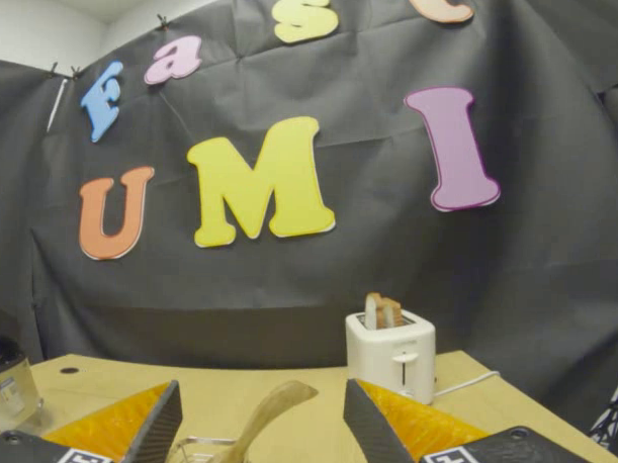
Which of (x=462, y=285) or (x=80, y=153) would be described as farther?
(x=80, y=153)

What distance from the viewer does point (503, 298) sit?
23.80 inches

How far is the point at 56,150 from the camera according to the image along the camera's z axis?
1.062 metres

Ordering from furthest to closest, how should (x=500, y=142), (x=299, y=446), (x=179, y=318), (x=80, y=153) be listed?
(x=80, y=153) → (x=179, y=318) → (x=500, y=142) → (x=299, y=446)

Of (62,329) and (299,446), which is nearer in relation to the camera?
(299,446)

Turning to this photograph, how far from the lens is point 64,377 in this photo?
0.610m

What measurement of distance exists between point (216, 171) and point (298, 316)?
44.1 centimetres

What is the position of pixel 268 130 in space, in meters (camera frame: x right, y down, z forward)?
(-0.089, -0.277, 0.766)

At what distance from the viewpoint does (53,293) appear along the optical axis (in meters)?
0.914

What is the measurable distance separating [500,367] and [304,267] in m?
0.513

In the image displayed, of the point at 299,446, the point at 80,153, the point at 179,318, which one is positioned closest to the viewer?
the point at 299,446

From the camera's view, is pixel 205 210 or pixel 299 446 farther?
pixel 205 210

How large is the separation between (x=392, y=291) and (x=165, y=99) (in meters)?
0.901

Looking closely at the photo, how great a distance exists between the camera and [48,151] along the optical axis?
1.079 meters

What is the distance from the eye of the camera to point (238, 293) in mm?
725

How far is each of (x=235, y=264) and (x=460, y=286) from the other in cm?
49.8

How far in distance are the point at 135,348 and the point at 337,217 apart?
686 mm

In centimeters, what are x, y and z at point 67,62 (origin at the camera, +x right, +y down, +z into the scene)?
(-134.3, -121.8, 133.4)

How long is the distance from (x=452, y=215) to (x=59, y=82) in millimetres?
1825

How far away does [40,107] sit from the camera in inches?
42.57

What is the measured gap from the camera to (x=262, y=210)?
29.02 inches

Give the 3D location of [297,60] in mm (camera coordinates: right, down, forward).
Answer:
(-10, -519, 781)

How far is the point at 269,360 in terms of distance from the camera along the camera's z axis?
27.98 inches
